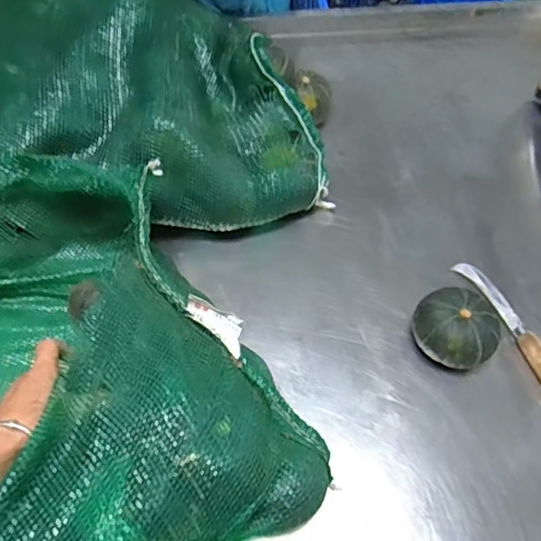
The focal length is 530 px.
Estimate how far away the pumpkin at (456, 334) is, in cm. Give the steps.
Opposite edges: (410, 328), (503, 328)
True size ≈ 10.6 cm
Size in the image = 503 − 410 = 93 px
Distance = focal length × true size ÷ size in the image = 530 × 10.6 ÷ 93 = 60.4 cm
